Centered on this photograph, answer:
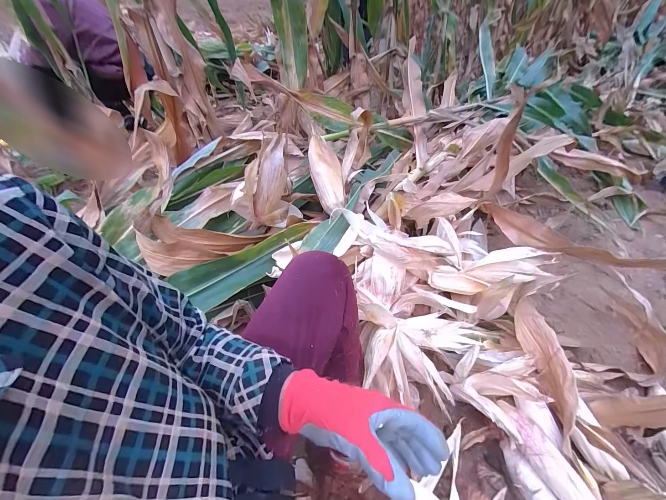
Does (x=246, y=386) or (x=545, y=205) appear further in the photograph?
(x=545, y=205)

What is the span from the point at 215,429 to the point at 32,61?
283.7 cm

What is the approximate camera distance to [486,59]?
4.560ft

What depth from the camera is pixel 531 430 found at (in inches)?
21.95

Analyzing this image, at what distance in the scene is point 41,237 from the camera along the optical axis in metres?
0.200

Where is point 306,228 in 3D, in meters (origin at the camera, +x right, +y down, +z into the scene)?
(-0.071, -0.058, 0.754)

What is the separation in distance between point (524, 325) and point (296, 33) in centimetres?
141.2

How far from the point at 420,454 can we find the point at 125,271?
35.3 centimetres

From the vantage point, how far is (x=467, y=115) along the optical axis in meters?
1.238

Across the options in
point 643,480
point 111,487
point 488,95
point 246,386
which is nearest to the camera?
point 111,487

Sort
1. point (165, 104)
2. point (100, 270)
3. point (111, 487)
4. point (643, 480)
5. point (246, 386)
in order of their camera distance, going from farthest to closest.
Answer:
point (165, 104) > point (643, 480) > point (246, 386) > point (100, 270) > point (111, 487)

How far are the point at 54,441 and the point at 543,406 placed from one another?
2.612 feet

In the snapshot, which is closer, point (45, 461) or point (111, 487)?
point (45, 461)

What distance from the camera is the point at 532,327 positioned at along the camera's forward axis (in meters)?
0.687

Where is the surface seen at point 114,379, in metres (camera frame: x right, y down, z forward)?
(-0.162, 0.097, 0.210)

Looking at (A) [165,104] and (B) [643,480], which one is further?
(A) [165,104]

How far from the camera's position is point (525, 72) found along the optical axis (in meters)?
1.646

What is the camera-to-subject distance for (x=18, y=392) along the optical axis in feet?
0.518

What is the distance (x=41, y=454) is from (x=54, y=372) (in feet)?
0.148

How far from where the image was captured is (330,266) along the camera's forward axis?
0.455 metres

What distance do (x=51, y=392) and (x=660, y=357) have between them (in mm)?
1227

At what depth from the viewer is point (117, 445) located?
196 mm

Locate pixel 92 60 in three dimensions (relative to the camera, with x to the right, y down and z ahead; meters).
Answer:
(-1.614, -1.271, 1.896)
